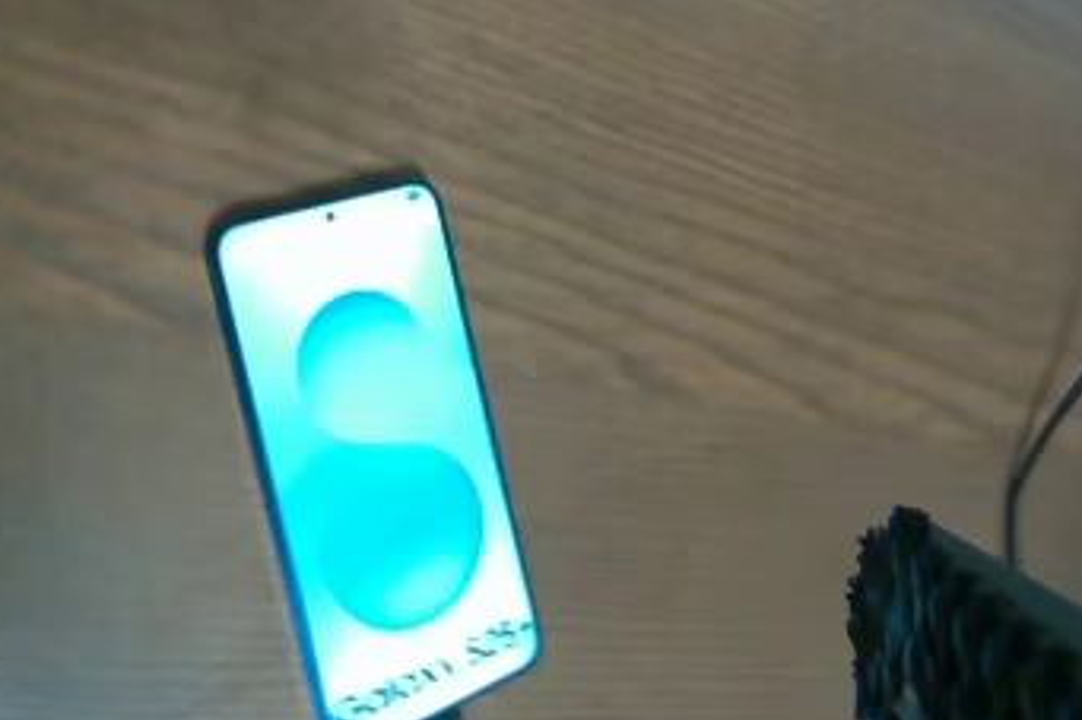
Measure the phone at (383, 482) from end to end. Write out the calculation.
Actual size ≈ 15.8 cm
Endpoints: (315, 192), (437, 710)
Apparent size = √((437 − 315)² + (710 − 192)²) = 532 px
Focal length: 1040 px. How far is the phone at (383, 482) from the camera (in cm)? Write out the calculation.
Depth = focal length × actual size / apparent size = 1040 × 15.8 / 532 = 30.9 cm
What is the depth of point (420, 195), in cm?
31.6
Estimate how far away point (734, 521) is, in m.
0.38
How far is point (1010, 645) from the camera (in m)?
0.08
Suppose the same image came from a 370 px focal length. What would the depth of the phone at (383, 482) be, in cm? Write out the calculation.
Depth = focal length × actual size / apparent size = 370 × 15.8 / 532 = 11.0 cm
